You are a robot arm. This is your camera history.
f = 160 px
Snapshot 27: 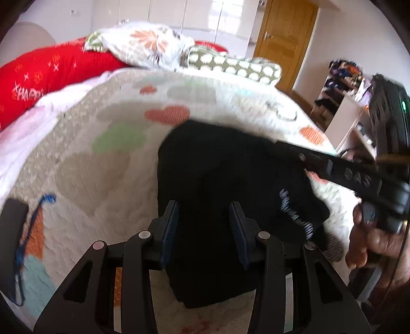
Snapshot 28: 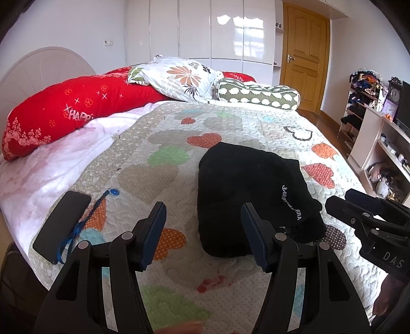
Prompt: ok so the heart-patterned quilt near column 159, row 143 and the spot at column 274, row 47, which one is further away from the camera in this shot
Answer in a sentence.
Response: The spot at column 274, row 47 is more distant.

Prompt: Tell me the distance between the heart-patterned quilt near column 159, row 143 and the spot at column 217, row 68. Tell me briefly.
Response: About 193.5 centimetres, straight-line.

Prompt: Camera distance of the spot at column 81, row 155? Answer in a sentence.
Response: The camera is 38.0 centimetres from the spot at column 81, row 155.

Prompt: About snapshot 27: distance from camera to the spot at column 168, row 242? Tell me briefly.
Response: About 7.9 centimetres.

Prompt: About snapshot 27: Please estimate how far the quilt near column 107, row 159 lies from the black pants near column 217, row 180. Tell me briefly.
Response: ~16.1 centimetres

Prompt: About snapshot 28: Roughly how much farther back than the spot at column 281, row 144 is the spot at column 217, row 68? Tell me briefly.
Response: Roughly 143.6 centimetres.

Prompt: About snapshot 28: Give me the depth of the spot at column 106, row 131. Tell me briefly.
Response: Looks like 50.2 centimetres.

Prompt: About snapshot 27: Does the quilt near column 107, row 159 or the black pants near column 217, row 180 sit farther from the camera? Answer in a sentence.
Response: The quilt lies farther out.

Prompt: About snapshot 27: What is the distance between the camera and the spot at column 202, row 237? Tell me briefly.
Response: About 12.2 centimetres.

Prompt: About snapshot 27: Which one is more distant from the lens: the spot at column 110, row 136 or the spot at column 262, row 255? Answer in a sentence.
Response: The spot at column 110, row 136 sits farther back.

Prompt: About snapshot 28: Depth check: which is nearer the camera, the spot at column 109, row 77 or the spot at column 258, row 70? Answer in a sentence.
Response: The closer one is the spot at column 109, row 77.

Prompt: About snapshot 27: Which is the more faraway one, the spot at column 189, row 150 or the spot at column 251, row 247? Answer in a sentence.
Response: The spot at column 189, row 150 is farther.

